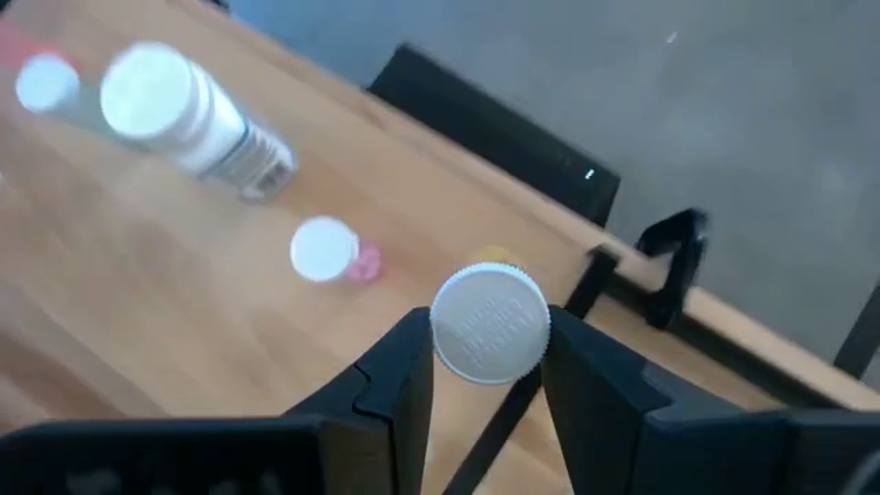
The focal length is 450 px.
true width of the white bottle at x=169, y=109 (cm): 3.7
